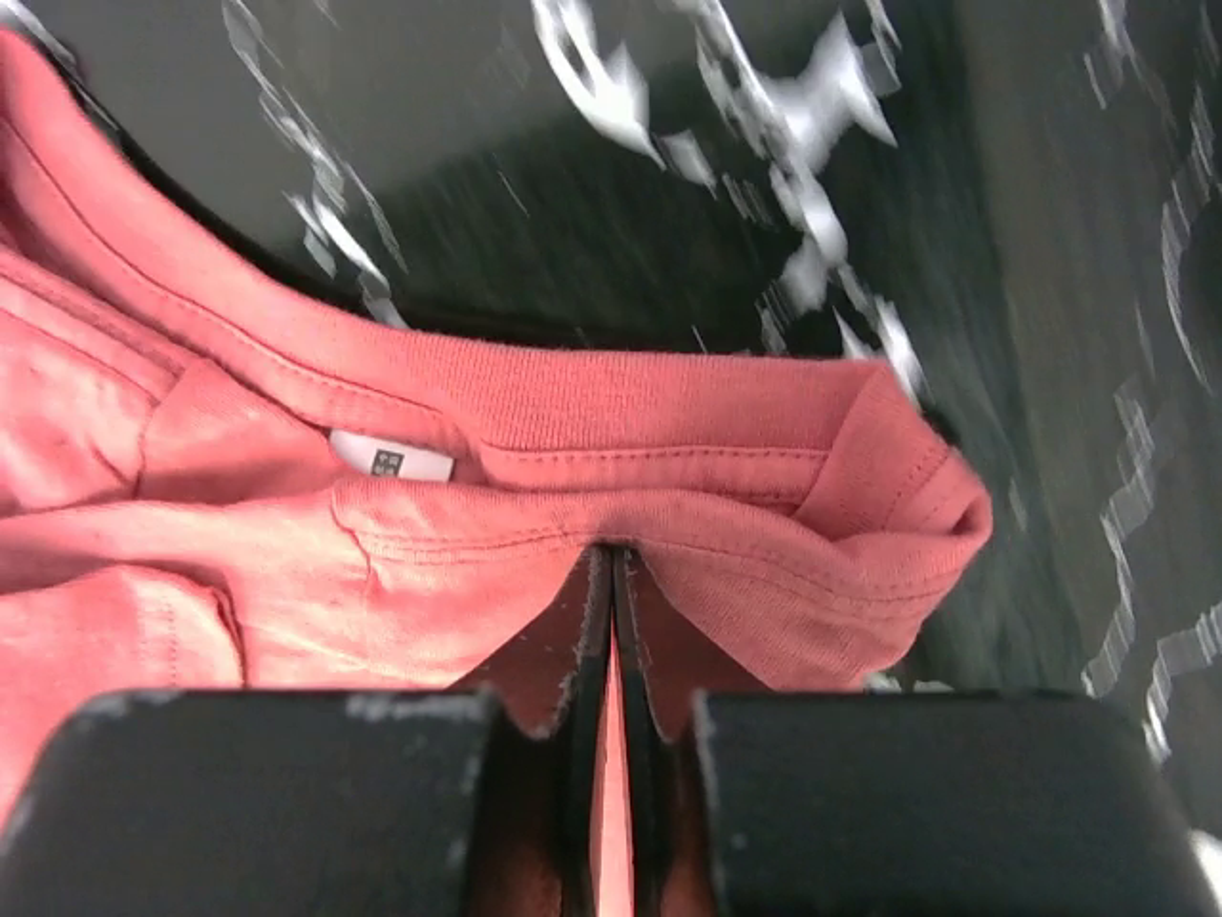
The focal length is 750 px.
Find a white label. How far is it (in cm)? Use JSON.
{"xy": [375, 457], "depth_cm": 14.5}
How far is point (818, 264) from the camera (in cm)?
12.9
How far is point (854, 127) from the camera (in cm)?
12.1
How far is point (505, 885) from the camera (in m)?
0.041
